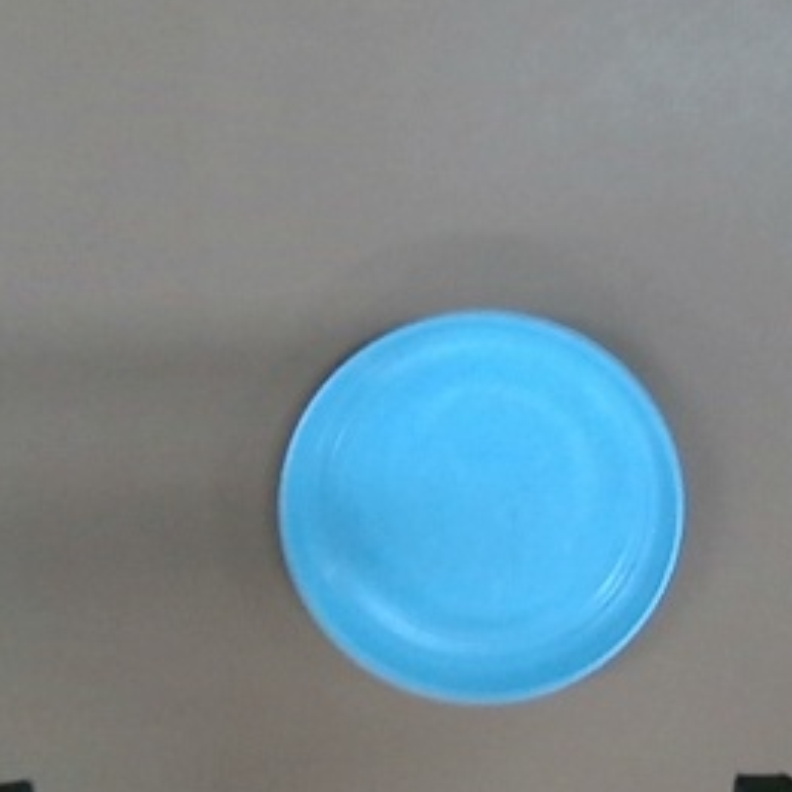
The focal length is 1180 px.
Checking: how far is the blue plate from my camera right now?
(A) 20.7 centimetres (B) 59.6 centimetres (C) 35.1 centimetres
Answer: B
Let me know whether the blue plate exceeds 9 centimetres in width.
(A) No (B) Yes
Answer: B
